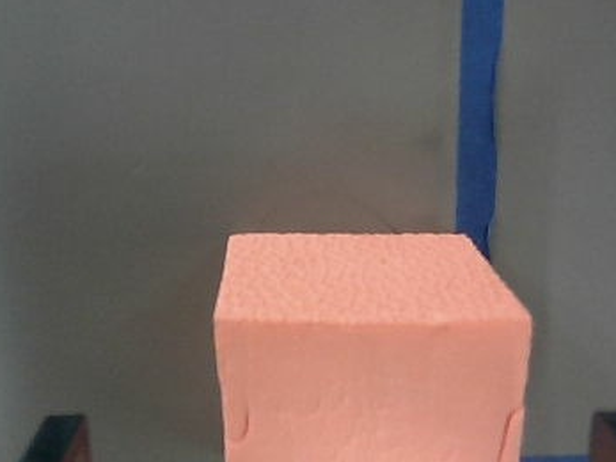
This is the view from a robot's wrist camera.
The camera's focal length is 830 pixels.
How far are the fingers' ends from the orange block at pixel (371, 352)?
0.018 m
